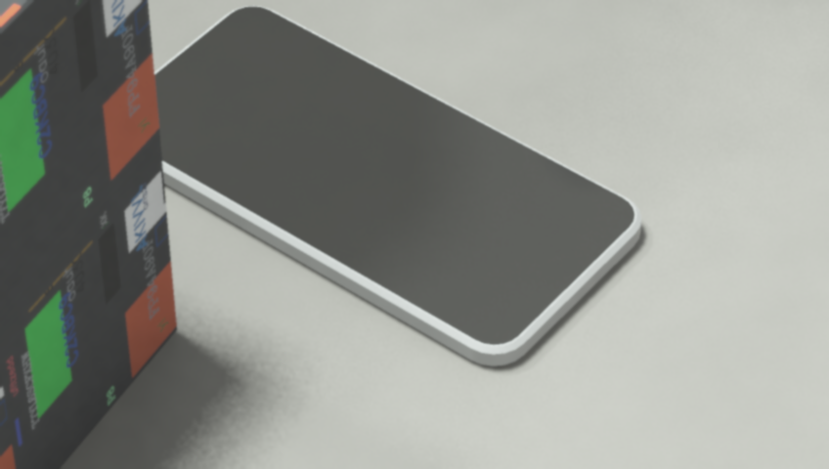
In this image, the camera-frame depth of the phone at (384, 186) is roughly 84.0 centimetres.
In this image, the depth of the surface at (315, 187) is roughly 84.0 centimetres.
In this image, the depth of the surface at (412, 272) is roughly 81.6 centimetres.
